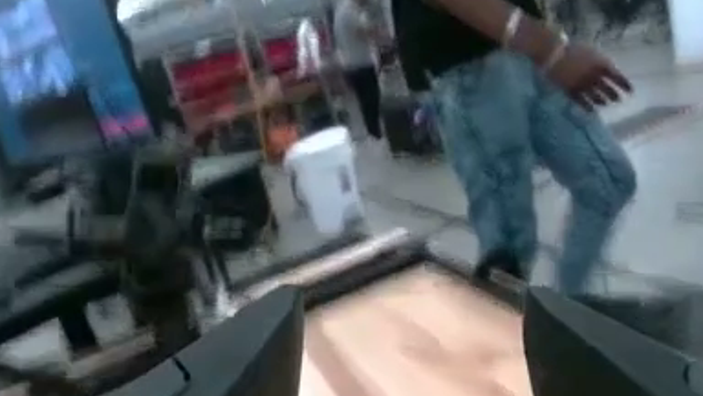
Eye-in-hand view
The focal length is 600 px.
Is pixel (x=224, y=46) less than 2.9 m from the camera?
no
distance camera pixel (x=390, y=173)
Give it in metres.
4.99
Next, the distance between pixel (x=440, y=230) and pixel (x=502, y=21). Give it in metres.
2.39
Would you say pixel (x=440, y=230) lies more than 8 m from where the camera is?
no
